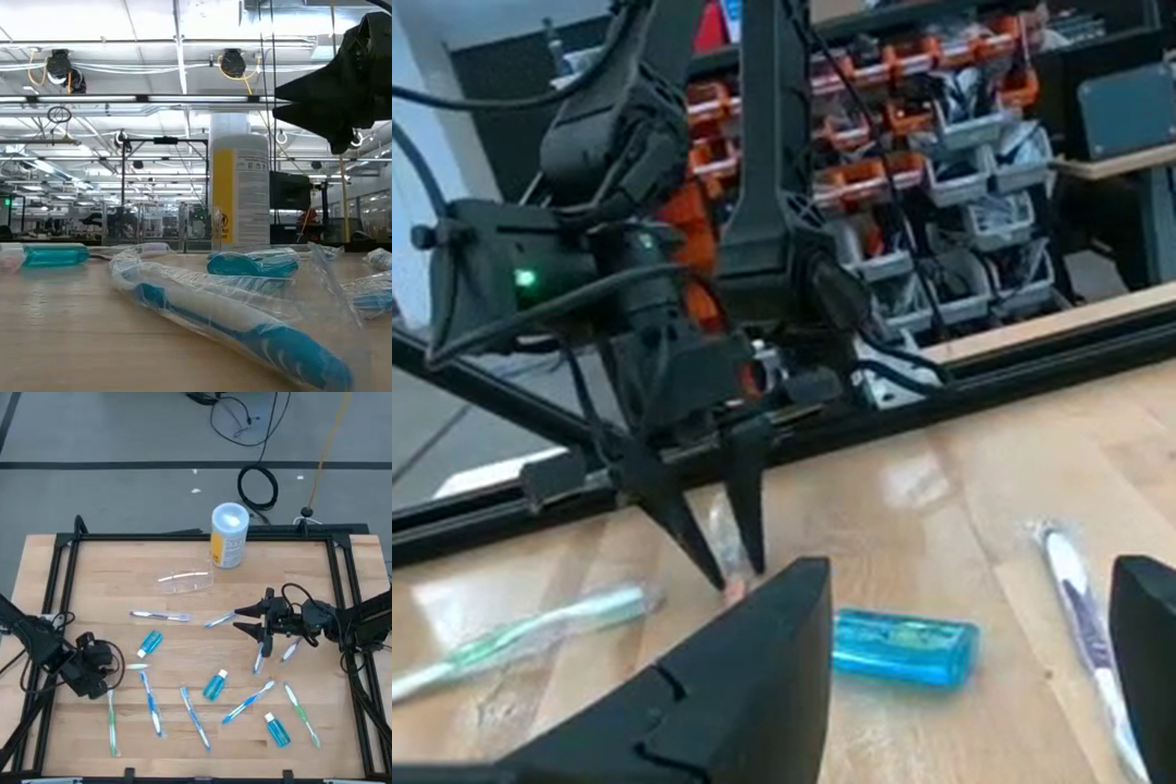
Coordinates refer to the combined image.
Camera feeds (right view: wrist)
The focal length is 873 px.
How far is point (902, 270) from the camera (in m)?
2.19
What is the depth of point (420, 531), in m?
0.63
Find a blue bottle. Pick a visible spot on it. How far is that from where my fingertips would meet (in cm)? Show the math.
Where the fingertips would meet: at (971, 589), depth: about 10.9 cm
Blue bottle: at (947, 680), depth: about 35.7 cm
Ahead = object depth - fingertip depth = 35.7 - 10.9 = 24.8 cm
Right of the fingertips: about 1.5 cm
Down from the fingertips: about 8.0 cm
Straight-line distance = sqrt(ahead^2 + right^2 + down^2) = sqrt(24.8^2 + 1.5^2 + 8.0^2) = 26.1 cm
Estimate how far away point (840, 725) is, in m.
0.36
